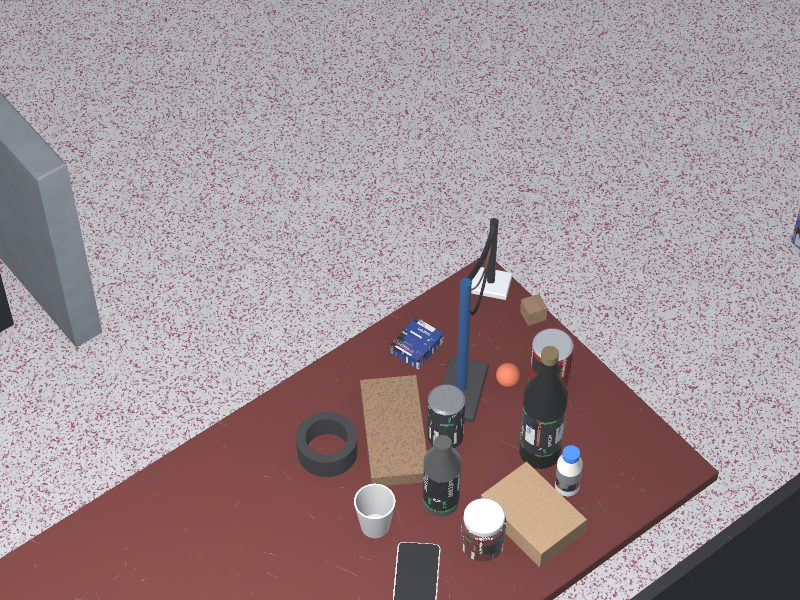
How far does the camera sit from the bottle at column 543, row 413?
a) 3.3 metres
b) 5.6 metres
a

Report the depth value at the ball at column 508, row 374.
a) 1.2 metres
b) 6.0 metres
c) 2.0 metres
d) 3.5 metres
d

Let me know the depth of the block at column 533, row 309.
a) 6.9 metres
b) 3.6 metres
b

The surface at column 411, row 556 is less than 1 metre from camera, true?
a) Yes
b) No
b

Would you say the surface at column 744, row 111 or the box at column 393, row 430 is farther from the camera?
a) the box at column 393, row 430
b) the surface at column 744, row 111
b

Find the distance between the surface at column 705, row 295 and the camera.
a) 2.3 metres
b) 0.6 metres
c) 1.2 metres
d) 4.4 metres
d

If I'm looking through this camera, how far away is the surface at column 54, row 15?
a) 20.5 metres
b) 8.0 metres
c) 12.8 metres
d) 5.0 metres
d

